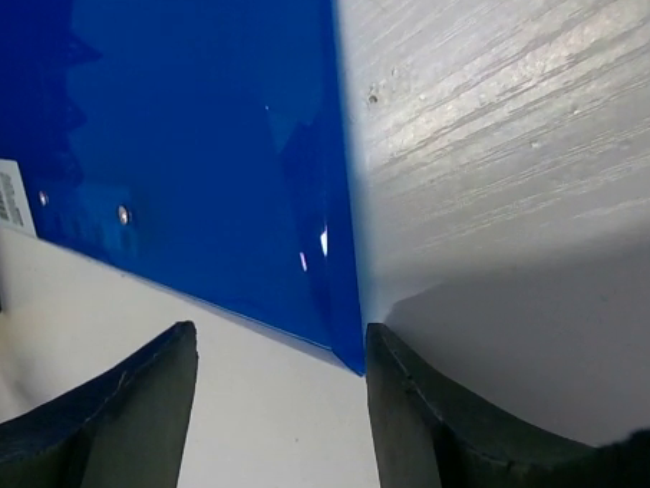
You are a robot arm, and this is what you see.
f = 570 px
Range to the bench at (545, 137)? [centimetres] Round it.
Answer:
10
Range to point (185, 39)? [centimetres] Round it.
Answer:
17
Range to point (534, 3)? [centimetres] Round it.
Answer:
10
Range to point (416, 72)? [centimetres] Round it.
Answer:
12
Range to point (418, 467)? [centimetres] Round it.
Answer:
8
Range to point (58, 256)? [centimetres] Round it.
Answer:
33
